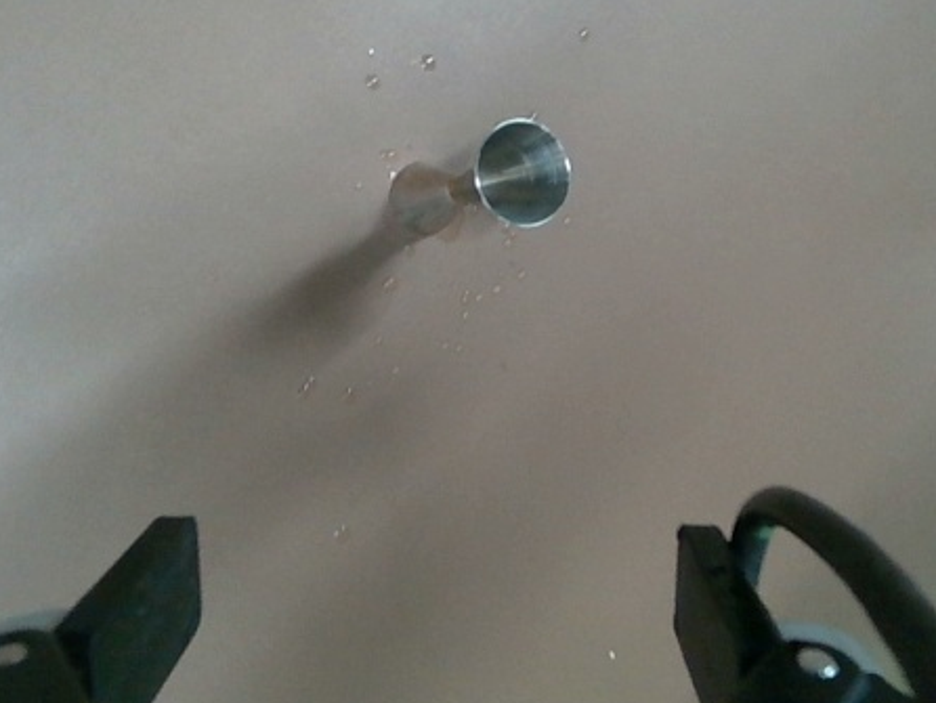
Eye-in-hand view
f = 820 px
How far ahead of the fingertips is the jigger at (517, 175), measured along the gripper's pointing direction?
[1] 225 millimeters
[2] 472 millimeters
[1]
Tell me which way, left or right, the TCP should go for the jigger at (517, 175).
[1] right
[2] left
[1]
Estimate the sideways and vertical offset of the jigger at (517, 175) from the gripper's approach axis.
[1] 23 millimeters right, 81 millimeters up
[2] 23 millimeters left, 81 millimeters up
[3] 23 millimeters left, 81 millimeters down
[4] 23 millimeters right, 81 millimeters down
[1]
